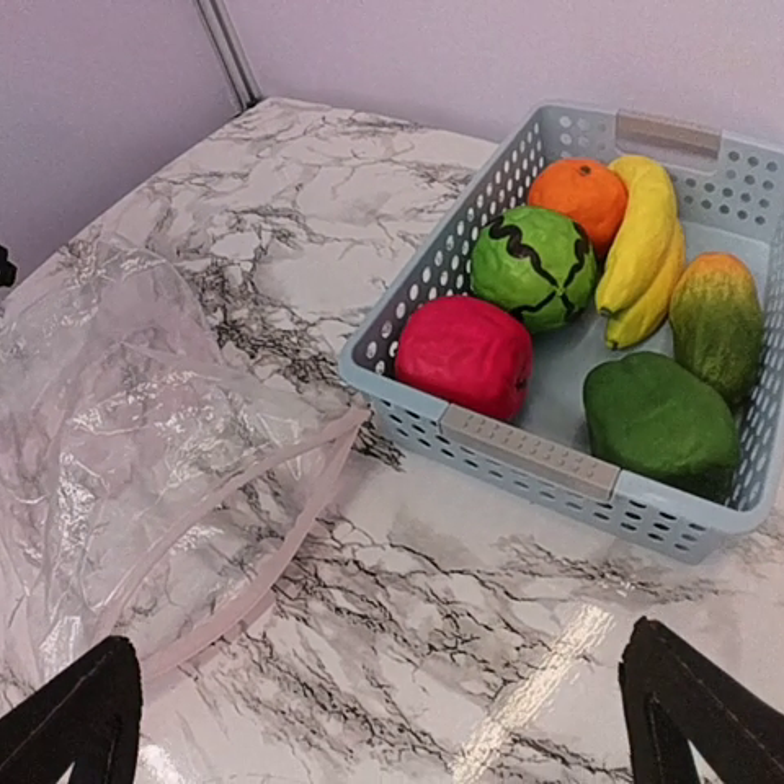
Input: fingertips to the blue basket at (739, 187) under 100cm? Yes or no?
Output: yes
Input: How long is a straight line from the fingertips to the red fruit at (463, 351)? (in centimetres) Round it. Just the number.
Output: 19
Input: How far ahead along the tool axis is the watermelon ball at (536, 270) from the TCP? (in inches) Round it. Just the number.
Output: 9
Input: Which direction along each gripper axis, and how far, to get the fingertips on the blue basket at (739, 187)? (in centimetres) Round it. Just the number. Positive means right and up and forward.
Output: (27, 7, 30)
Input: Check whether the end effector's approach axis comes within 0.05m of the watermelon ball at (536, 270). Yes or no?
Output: no
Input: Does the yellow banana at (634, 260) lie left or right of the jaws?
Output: right
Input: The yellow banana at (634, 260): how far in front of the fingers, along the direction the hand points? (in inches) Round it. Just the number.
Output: 9
